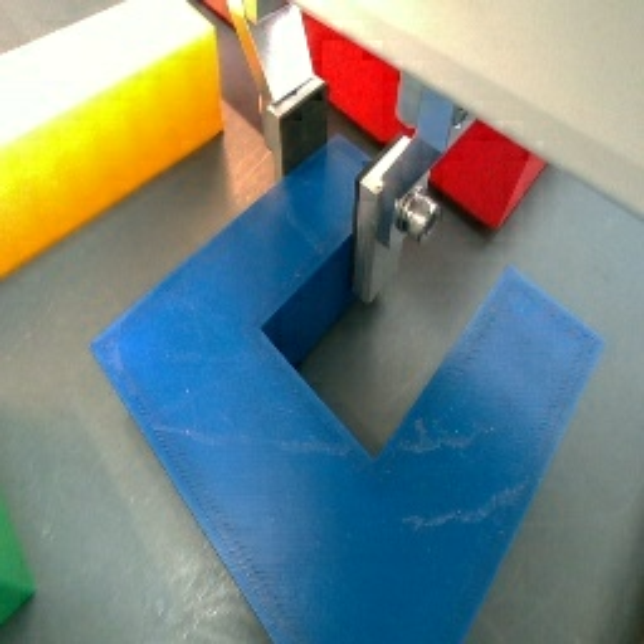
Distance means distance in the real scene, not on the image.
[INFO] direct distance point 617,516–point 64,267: 20.5 cm
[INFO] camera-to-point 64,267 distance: 15.1 cm
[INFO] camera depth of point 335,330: 14.6 cm
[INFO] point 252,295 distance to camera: 12.4 cm
